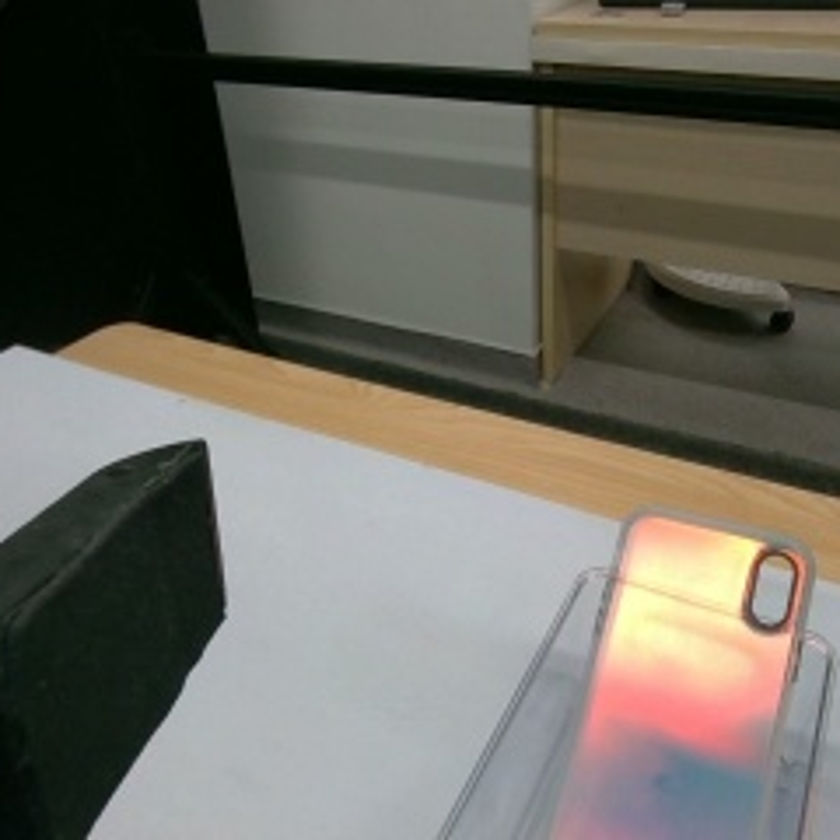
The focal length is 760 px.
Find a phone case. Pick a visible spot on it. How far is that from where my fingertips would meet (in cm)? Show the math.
Where the fingertips would meet: pixel (565, 477), depth ≈ 11.2 cm
Phone case: pixel (670, 771), depth ≈ 26.3 cm
Ahead = object depth - fingertip depth = 26.3 - 11.2 = 15.1 cm
Right of the fingertips ≈ 4.9 cm
Down from the fingertips ≈ 11.4 cm
Straight-line distance = √(ahead² + right² + down²) = √(15.1² + 4.9² + 11.4²) = 19.5 cm
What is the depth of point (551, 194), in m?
1.471
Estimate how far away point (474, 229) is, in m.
1.561
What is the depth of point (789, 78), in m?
1.131
